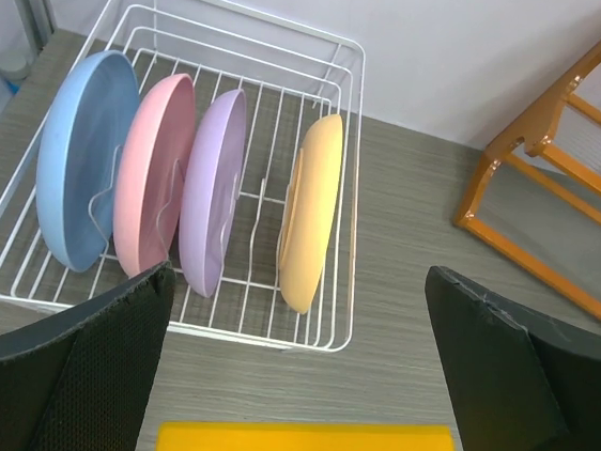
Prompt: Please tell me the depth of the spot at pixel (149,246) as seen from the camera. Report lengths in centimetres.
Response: About 36.2 cm.

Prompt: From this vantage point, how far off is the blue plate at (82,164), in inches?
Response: About 14.4 in.

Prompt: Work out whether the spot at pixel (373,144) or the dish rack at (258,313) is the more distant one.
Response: The spot at pixel (373,144).

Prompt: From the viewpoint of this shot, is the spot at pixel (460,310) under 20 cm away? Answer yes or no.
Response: Yes.

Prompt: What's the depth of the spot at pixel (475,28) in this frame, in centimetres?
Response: About 49.8 cm.

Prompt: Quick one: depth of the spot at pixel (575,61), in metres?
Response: About 0.519 m.

